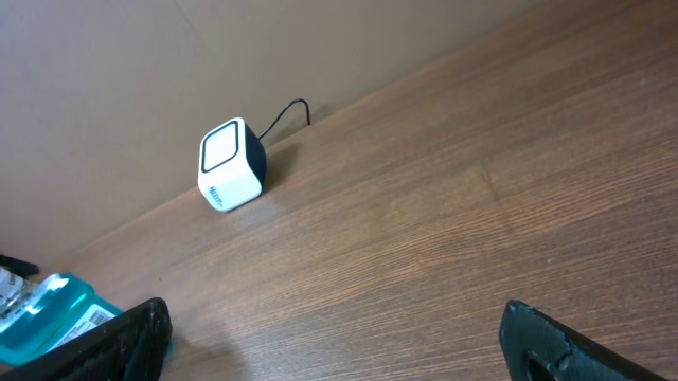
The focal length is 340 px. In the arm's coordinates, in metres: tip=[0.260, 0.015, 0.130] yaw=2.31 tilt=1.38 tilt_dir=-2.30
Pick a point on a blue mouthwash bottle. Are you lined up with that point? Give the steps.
Blue mouthwash bottle: pixel (53, 310)
Spot straight below the gripper: below the image
Error right in the image ~ -0.287 m
Error up in the image ~ 0.109 m
Image right, in the arm's axes = (cos(yaw), sin(yaw)) = (cos(2.31), sin(2.31)) = (-0.674, 0.739)
Image up, in the arm's axes = (-sin(yaw), cos(yaw)) = (-0.739, -0.674)
Move = error right * image right + error up * image up = -0.287 * (-0.674, 0.739) + 0.109 * (-0.739, -0.674) = (0.113, -0.286) m
New position = tip + move = (0.260, 0.015) + (0.113, -0.286) = (0.373, -0.271) m
Length of the move = sqrt(0.113**2 + (-0.286)**2) = 0.308 m
Lined up (within 0.02 m)? 0.308 >= 0.02, so no
